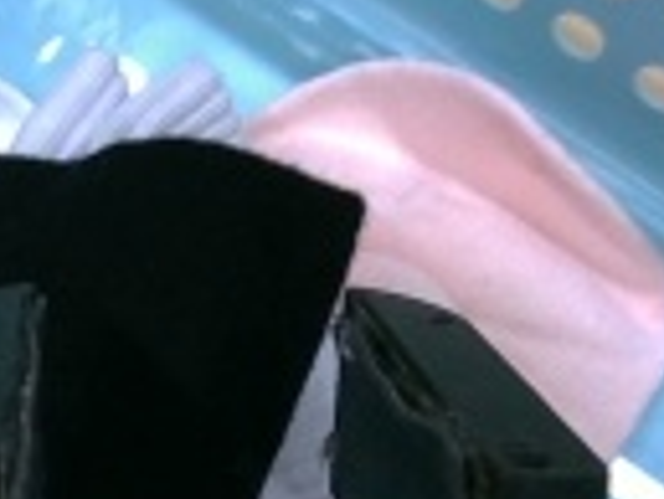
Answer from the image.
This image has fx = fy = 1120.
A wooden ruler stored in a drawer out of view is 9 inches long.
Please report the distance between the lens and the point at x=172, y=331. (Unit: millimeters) From the viewpoint of this photo, the point at x=172, y=331 is 111 millimetres away.
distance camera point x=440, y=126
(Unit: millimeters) Point x=440, y=126 has a depth from the camera of 188 millimetres.
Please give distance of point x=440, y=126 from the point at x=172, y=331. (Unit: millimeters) From point x=440, y=126 to the point at x=172, y=331 it is 88 millimetres.
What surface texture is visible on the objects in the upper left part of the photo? Parallel ridges
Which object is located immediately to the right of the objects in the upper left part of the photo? The curved pink item
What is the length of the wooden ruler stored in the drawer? The wooden ruler is 9 inches long.
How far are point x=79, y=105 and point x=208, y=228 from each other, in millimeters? The estimated distance from point x=208, y=228 to point x=79, y=105 is 50 millimetres.
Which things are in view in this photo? A pink item, pale purple ridged objects, a black item, dark gripper parts and a blue surface with pale oval spots are in view.
